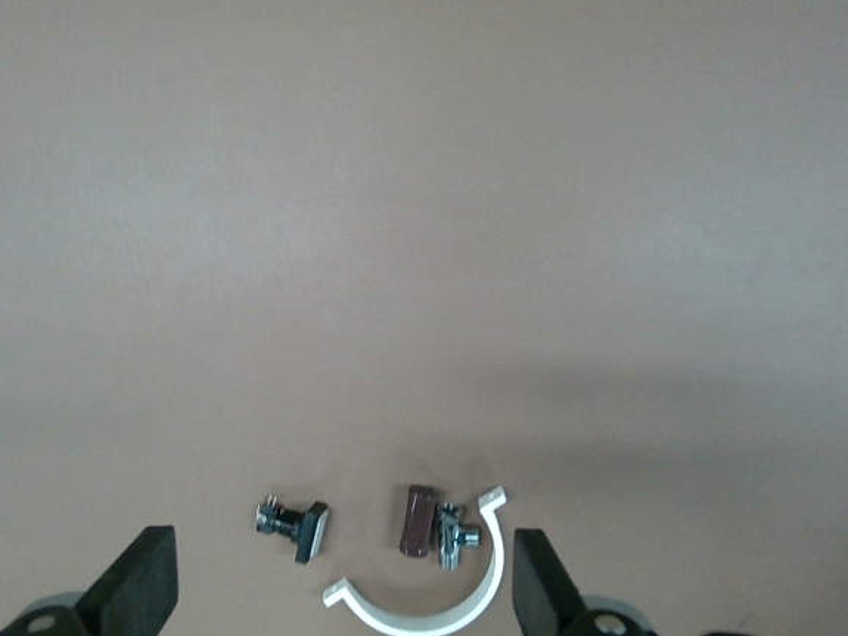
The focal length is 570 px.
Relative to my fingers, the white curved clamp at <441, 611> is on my right.
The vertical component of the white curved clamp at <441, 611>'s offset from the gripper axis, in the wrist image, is 232 millimeters down.
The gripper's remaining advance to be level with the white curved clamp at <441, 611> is 372 millimeters.
